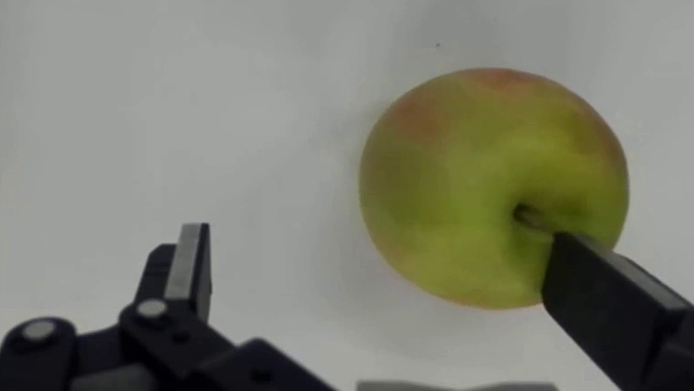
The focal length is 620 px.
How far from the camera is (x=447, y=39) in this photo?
0.216 meters

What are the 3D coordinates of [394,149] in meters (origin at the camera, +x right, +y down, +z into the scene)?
(0.013, -0.013, 0.178)

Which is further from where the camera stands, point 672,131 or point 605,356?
point 672,131

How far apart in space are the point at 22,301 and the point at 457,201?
162 mm

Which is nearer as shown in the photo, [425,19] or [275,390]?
[275,390]

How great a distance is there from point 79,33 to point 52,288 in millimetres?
95

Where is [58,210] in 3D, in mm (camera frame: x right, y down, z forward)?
(-104, 6, 211)

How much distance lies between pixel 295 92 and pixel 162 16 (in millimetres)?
52

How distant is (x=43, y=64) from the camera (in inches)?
7.72

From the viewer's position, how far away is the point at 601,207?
6.76 inches

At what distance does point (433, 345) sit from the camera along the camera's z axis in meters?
0.250

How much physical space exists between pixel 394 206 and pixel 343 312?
77 millimetres

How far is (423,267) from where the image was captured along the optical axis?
0.176 meters

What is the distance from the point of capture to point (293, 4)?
205 millimetres

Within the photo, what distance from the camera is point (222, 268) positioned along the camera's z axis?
22.7 centimetres

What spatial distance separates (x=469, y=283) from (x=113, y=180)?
0.124 metres

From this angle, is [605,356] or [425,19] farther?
[425,19]

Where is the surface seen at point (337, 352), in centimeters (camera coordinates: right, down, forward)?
(-0.5, 6.1, 24.5)

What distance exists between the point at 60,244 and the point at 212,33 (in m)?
0.095

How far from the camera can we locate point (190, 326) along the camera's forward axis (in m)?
0.107

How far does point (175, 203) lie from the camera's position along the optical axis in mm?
217

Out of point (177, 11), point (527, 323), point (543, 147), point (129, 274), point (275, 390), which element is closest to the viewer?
point (275, 390)

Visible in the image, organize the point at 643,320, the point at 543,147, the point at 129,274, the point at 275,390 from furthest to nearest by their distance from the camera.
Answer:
the point at 129,274, the point at 543,147, the point at 643,320, the point at 275,390
